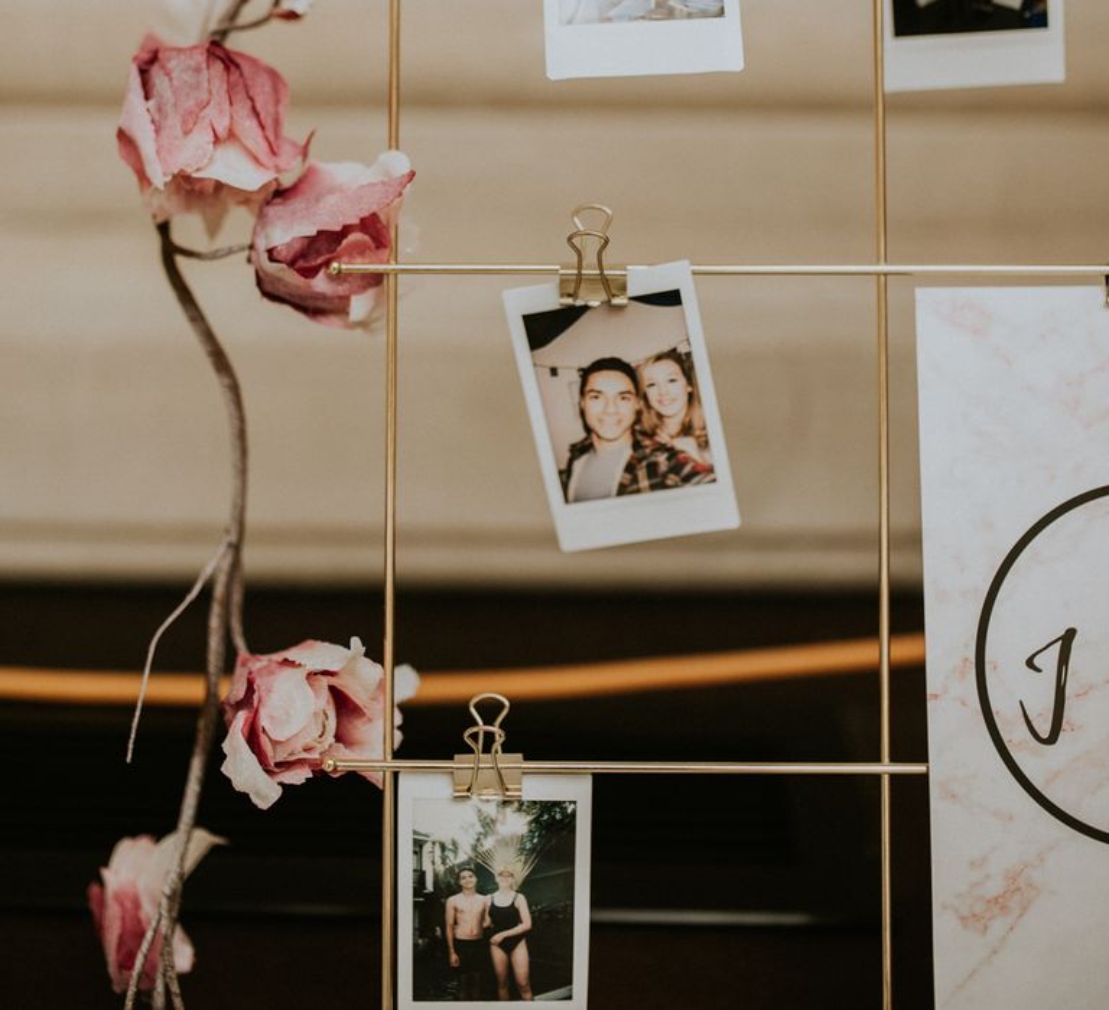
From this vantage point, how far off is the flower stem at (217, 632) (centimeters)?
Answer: 42 cm
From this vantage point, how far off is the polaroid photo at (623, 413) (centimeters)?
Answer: 39 cm
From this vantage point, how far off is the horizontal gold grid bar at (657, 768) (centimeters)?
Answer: 39 cm
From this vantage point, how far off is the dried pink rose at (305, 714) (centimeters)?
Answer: 39 cm
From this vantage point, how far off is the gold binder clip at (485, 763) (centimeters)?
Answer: 39 cm
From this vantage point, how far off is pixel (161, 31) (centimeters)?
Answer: 40 cm
